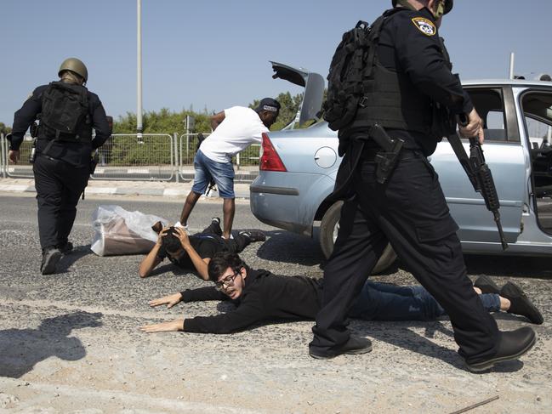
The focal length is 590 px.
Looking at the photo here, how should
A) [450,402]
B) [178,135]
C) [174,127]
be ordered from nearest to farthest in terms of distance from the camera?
[450,402], [178,135], [174,127]

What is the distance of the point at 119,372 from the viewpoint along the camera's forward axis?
2.91 m

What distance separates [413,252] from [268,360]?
0.95m

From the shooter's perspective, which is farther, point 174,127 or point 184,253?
point 174,127

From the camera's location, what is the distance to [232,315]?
3.44 m

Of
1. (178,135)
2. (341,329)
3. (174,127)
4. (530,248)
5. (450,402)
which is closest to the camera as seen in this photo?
(450,402)

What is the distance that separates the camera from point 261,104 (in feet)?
21.1

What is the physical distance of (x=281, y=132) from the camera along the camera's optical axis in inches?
206

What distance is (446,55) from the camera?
8.89ft

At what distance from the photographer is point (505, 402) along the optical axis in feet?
8.46

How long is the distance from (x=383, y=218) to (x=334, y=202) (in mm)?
2106

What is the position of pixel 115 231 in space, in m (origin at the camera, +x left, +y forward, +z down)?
(1.55, 5.65, 0.24)

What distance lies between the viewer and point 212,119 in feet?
21.7

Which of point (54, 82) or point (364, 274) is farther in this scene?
point (54, 82)

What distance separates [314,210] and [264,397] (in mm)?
2458

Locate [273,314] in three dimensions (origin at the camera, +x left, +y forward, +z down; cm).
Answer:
(2, 357, 66)

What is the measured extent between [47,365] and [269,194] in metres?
2.62

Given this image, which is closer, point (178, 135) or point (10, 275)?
point (10, 275)

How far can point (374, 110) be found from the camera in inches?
110

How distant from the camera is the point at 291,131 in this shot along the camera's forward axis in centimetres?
518

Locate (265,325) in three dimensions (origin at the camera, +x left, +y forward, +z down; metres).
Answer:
(0.06, 3.67, 0.74)

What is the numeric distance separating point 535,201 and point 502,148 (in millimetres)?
488

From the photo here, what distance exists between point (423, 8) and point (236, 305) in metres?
2.01
